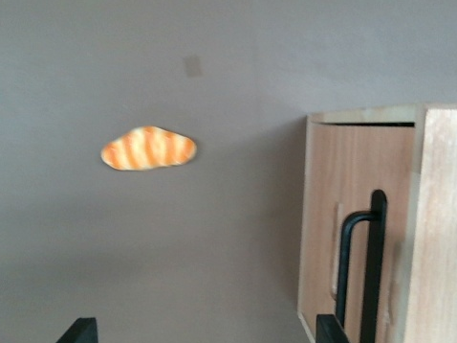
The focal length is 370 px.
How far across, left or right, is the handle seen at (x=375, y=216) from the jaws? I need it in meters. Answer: 0.143 meters right
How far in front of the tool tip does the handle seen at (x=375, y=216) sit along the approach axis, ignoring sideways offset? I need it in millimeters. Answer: ~175 millimeters
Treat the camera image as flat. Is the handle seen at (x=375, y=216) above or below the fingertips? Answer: above
